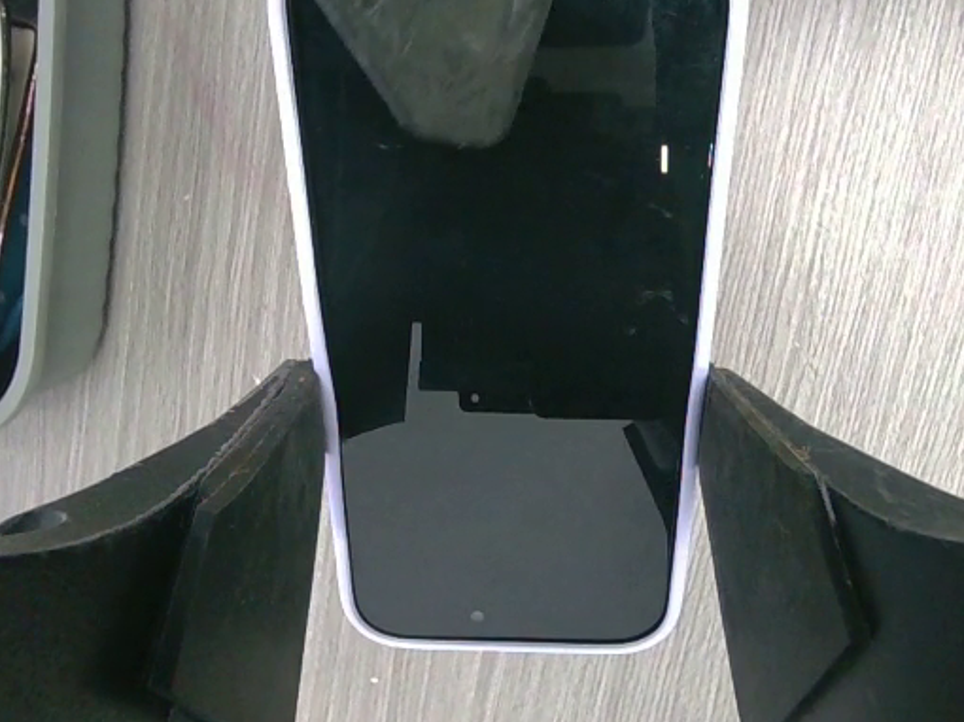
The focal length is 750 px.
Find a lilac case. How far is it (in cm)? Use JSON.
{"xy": [496, 641], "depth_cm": 16.6}
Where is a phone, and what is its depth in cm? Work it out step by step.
Pixel: (496, 303)
Edges: (307, 315), (718, 265)
Apparent size = √((718 − 307)² + (315 − 265)²) = 414 px
Actual size ≈ 7.4 cm
Distance from the camera = focal length × actual size ÷ apparent size = 750 × 7.4 ÷ 414 = 13.4 cm
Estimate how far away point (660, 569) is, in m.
0.155
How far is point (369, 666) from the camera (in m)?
0.387
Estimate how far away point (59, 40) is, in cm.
33.0
